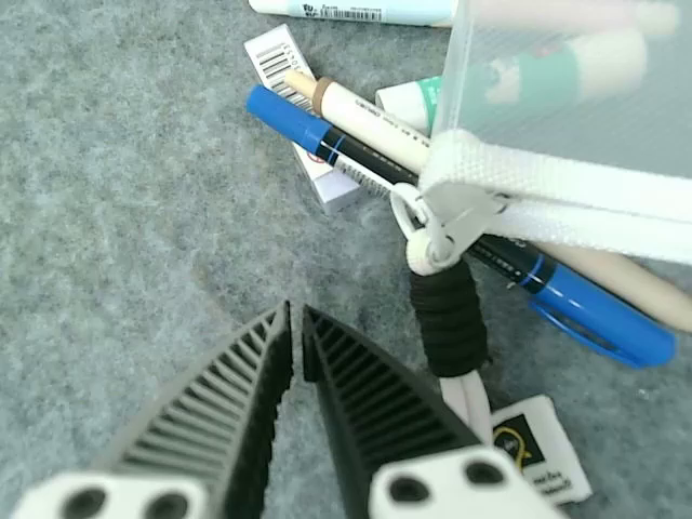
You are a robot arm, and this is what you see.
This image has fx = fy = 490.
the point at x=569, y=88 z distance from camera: 0.146 m
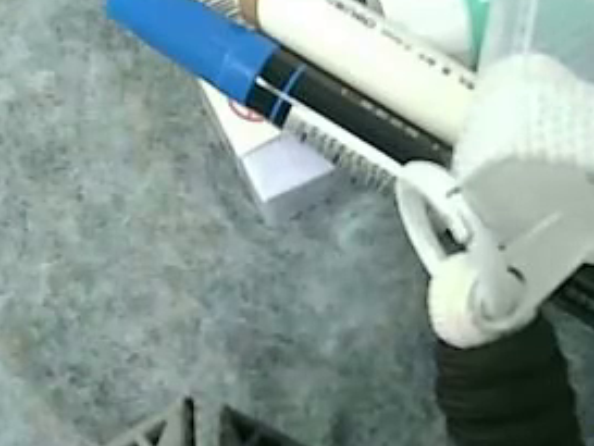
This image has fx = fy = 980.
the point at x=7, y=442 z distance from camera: 0.170 m
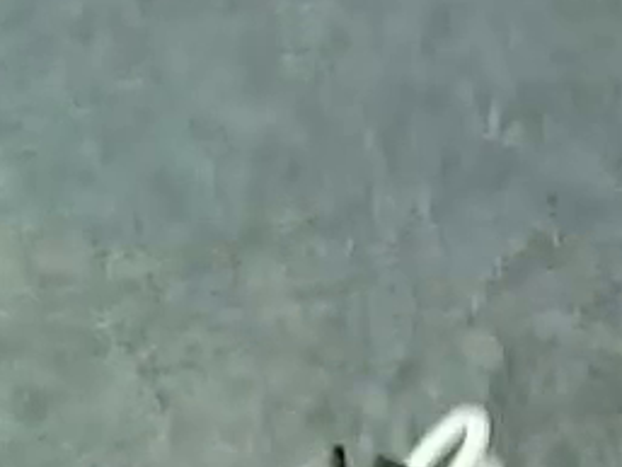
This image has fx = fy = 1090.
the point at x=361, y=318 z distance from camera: 0.312 m
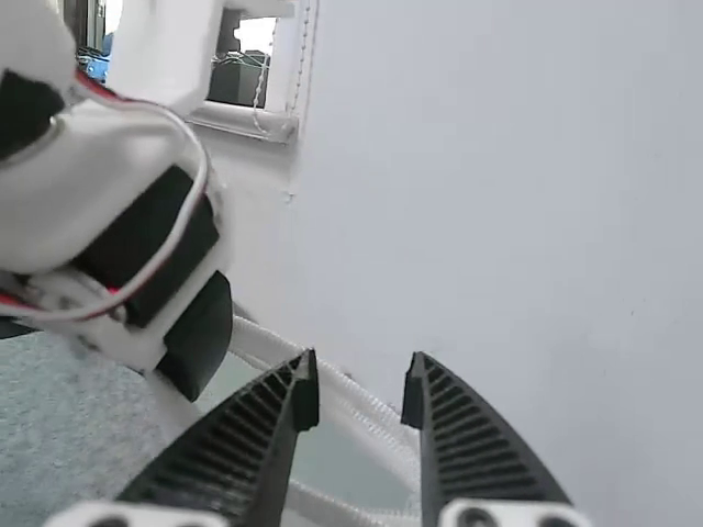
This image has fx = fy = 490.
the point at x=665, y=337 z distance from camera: 0.352 m
